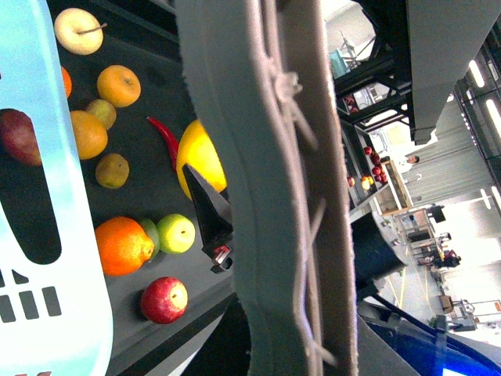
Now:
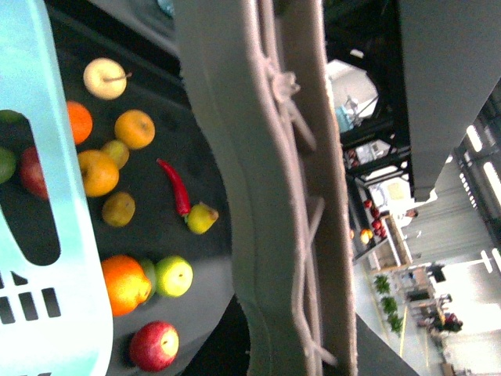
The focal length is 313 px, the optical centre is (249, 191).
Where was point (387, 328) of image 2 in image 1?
moved
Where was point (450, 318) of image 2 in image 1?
on the gripper
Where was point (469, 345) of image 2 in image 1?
on the gripper
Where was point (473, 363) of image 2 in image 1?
on the gripper
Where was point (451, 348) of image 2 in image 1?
on the gripper
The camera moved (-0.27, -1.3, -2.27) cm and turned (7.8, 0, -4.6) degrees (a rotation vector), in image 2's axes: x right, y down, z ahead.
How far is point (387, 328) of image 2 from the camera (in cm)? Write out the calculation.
Match in image 1: it moved, so can't triangulate
Depth: about 8.4 cm
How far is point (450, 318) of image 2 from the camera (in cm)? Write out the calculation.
Match in image 1: it moves with the camera, so can't triangulate
Depth: about 6.9 cm
